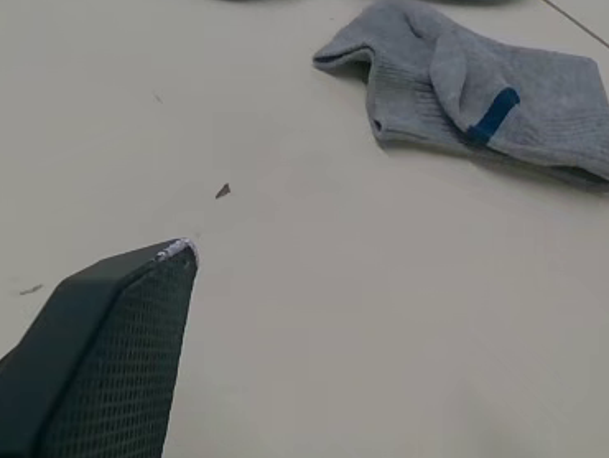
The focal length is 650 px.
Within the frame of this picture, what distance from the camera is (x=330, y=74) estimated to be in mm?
248

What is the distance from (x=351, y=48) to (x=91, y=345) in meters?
0.20

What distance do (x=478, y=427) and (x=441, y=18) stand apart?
0.594 ft

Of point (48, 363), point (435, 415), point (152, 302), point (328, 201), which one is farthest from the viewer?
point (328, 201)

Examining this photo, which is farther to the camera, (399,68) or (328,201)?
(399,68)

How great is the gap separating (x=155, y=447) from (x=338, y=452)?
0.08 meters

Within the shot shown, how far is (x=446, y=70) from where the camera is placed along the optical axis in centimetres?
24.3

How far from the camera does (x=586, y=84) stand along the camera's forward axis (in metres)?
0.26

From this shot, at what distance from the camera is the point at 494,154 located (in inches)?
9.12

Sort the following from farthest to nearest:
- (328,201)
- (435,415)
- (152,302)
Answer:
(328,201)
(435,415)
(152,302)

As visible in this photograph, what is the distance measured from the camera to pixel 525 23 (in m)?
0.30

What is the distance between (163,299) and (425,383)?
4.00 inches

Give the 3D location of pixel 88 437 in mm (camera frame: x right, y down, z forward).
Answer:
(-22, 21, 68)

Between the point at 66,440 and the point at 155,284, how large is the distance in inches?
1.08

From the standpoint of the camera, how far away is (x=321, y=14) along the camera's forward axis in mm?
273

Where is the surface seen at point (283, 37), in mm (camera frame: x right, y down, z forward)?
(-8, -78, 257)

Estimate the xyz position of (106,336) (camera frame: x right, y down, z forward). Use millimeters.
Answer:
(-21, 11, 71)

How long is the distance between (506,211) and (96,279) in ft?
0.56

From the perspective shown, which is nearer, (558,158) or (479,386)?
(479,386)

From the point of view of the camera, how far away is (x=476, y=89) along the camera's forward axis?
0.24m

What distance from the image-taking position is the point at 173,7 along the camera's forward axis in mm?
256

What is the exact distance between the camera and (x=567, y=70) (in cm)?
26.7

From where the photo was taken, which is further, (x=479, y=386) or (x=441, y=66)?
(x=441, y=66)
